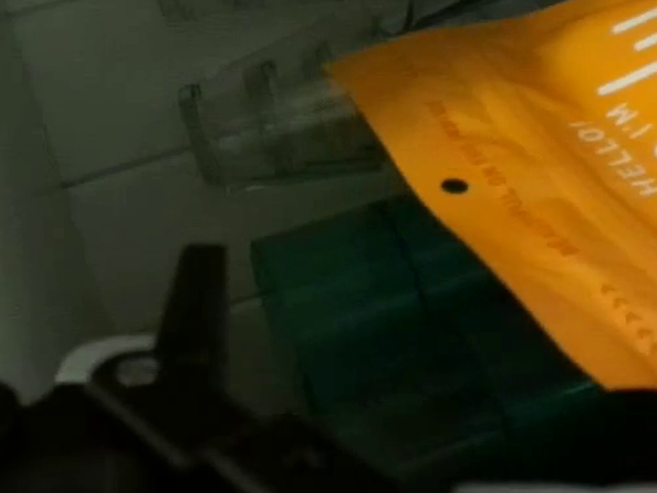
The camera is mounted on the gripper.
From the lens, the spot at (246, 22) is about 424 mm away.
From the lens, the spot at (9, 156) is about 320 mm away.
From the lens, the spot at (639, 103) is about 219 mm away.
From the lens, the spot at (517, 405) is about 357 mm away.
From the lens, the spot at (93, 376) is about 114 mm away.
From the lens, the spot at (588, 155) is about 215 mm away.
